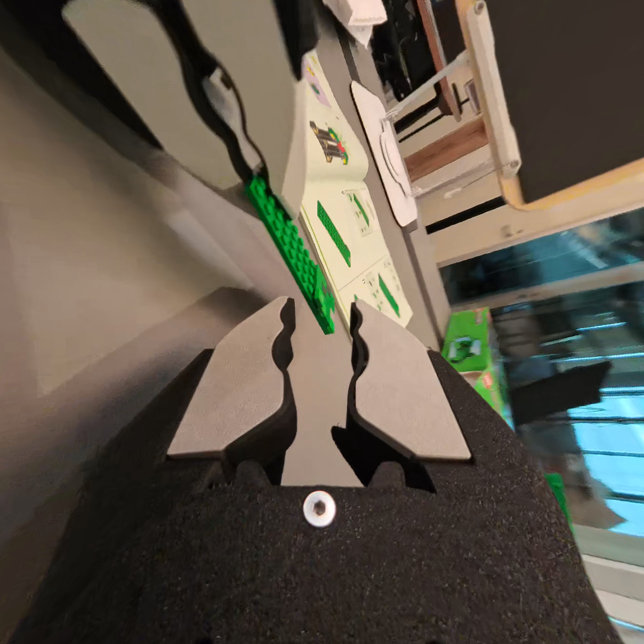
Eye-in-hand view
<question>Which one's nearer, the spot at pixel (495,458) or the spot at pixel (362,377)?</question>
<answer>The spot at pixel (495,458).</answer>
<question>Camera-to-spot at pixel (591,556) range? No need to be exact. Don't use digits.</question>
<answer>Two hundred eighty-five centimetres.</answer>
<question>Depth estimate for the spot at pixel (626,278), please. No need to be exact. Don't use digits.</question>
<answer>Two hundred ninety centimetres.</answer>
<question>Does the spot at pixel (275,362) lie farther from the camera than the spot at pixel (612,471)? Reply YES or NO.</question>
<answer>NO.</answer>
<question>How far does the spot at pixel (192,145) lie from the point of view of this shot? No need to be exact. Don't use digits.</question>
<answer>Eleven centimetres.</answer>
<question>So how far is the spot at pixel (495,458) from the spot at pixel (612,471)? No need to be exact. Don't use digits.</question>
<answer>Five hundred twenty-five centimetres.</answer>
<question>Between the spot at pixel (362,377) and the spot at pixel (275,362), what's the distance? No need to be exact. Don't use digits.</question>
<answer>Three centimetres.</answer>
